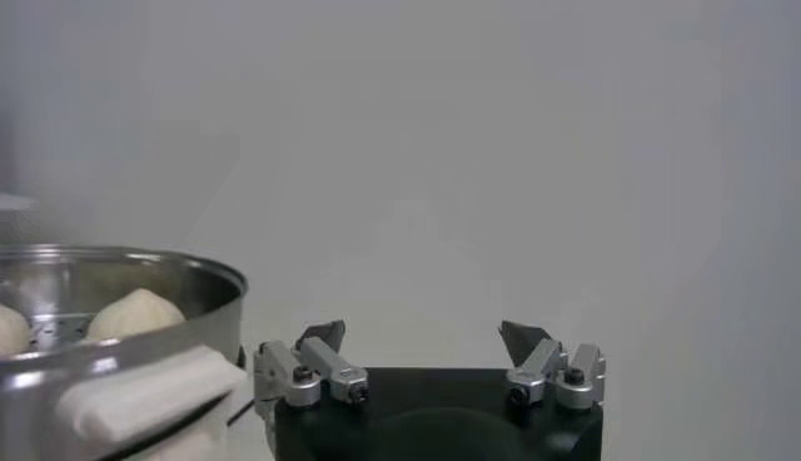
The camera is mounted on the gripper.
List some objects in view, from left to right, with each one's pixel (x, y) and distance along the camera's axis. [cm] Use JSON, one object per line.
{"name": "white steamed bun", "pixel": [14, 327], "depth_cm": 33.0}
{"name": "metal steamer pot", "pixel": [68, 397], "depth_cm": 20.6}
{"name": "white steamed bun", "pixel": [143, 311], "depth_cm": 36.3}

